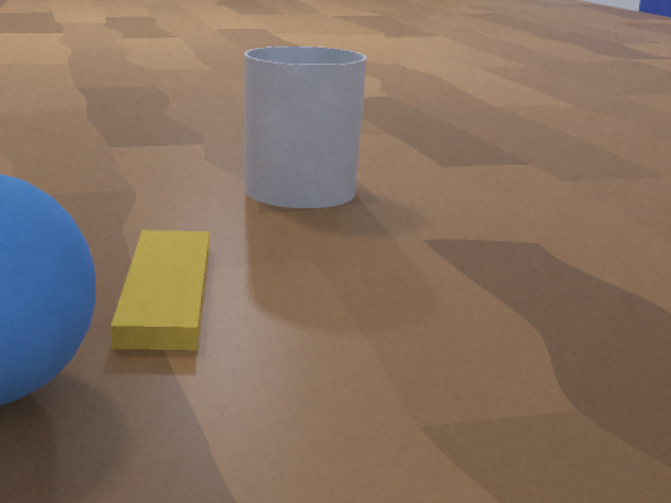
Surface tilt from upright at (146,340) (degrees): 0
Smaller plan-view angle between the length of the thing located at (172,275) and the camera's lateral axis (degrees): 85
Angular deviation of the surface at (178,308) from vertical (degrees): 90
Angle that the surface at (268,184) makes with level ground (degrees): 88
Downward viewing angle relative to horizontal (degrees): 20
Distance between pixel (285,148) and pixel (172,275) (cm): 10.4
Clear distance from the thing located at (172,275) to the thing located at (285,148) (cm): 5.9
